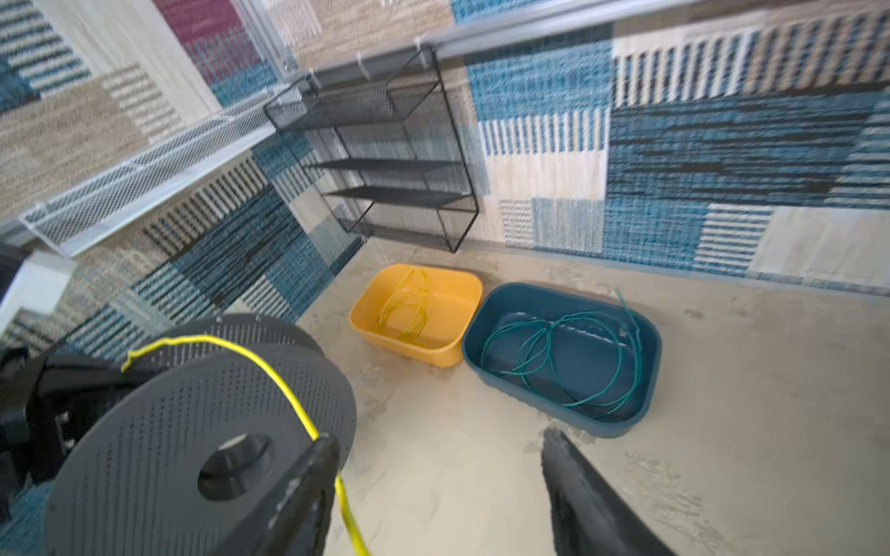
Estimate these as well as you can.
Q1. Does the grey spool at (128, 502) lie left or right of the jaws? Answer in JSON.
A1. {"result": "left"}

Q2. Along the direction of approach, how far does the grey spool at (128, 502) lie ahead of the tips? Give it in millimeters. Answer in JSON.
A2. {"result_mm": 60}

